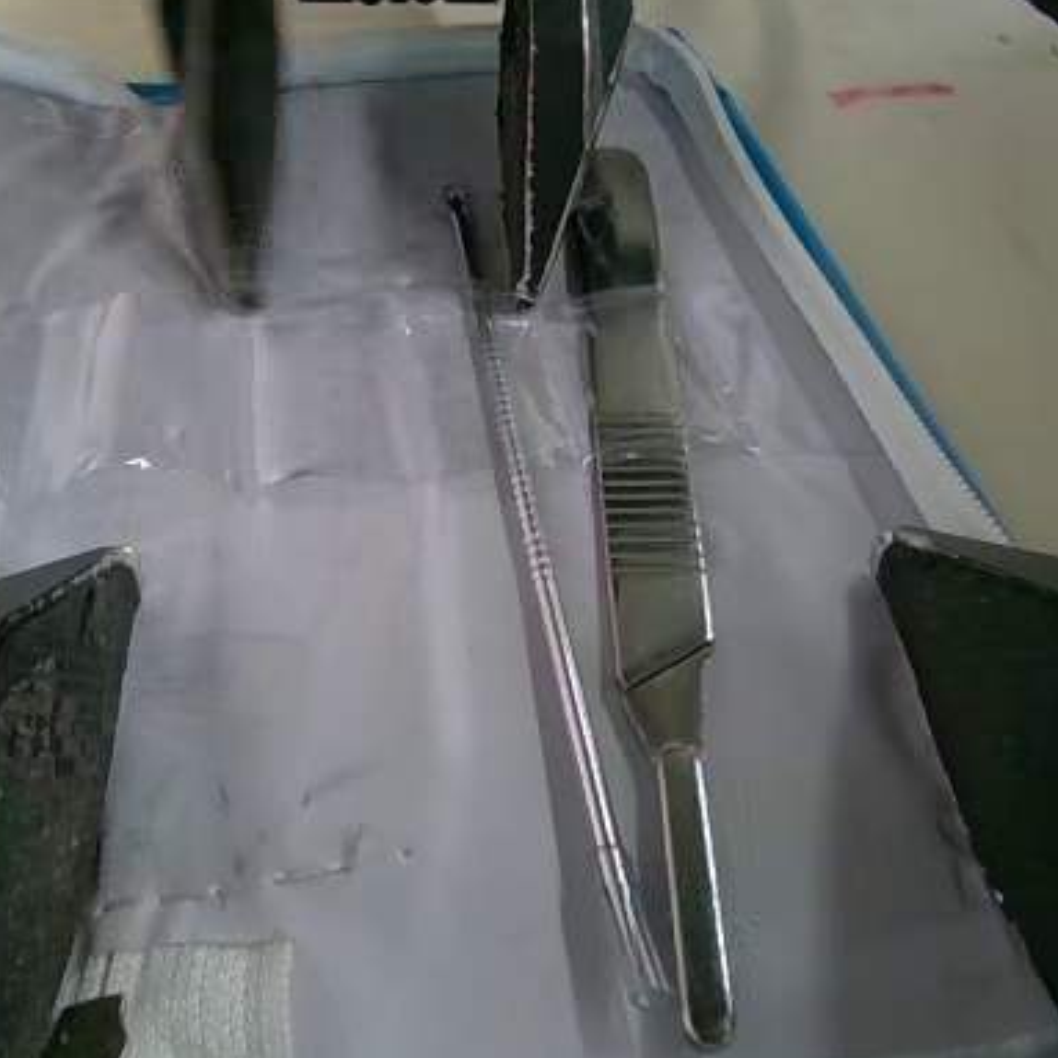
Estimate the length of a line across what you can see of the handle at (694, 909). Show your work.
Real size ≈ 2.3 cm
Endpoints: (675, 748), (712, 1047)
Size in the image = √((712 − 675)² + (1047 − 748)²) = 301 px
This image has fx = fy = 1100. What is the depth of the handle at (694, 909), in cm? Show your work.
Depth = focal length × real size / size in the image = 1100 × 2.3 / 301 = 8.4 cm
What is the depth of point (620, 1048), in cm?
7.4
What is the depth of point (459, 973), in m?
0.079
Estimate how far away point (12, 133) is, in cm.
15.4
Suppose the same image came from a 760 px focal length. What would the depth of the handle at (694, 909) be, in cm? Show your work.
Depth = focal length × real size / size in the image = 760 × 2.3 / 301 = 5.8 cm
